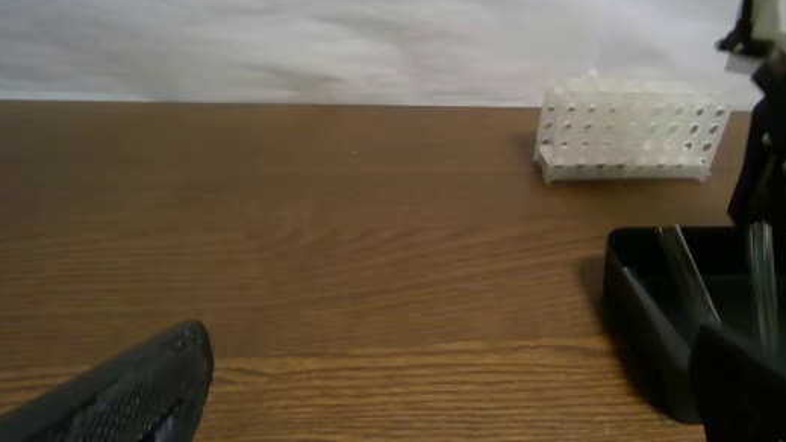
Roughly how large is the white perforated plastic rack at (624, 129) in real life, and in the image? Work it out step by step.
True size ~ 18.7 cm
Edges: (538, 130), (721, 130)
Apparent size = 721 - 538 = 183 px
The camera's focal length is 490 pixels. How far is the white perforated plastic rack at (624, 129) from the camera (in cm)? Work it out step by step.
Distance = focal length * true size / apparent size = 490 * 18.7 / 183 = 50.1 cm
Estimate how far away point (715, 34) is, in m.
0.636
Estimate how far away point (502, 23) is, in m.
0.597
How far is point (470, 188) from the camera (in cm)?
47.2
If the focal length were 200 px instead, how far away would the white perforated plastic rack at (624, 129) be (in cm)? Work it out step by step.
Distance = focal length * true size / apparent size = 200 * 18.7 / 183 = 20.4 cm
